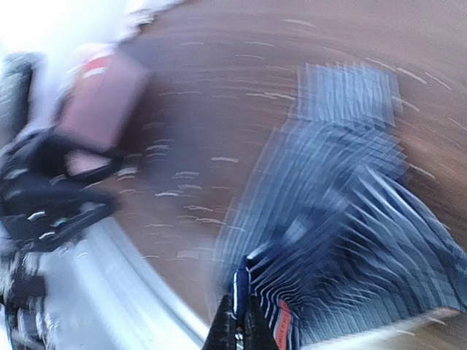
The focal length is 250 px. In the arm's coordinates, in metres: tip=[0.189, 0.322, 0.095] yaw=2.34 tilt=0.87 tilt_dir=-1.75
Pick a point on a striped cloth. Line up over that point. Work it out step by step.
Striped cloth: pixel (341, 253)
Going straight down, the gripper lands at: (309, 275)
Offset right in the image ~ 0.022 m
Offset up in the image ~ 0.015 m
Image right, in the arm's axes = (cos(yaw), sin(yaw)) = (cos(2.34), sin(2.34)) = (-0.696, 0.718)
Image up, in the arm's axes = (-sin(yaw), cos(yaw)) = (-0.718, -0.696)
Move = offset right * image right + offset up * image up = 0.022 * (-0.696, 0.718) + 0.015 * (-0.718, -0.696) = (-0.026, 0.005) m
New position = tip + move = (0.189, 0.322) + (-0.026, 0.005) = (0.163, 0.327) m
Length of the move = sqrt((-0.026)**2 + 0.005**2) = 0.026 m
Lined up before the move (within 0.02 m)? 0.026 >= 0.02, so no
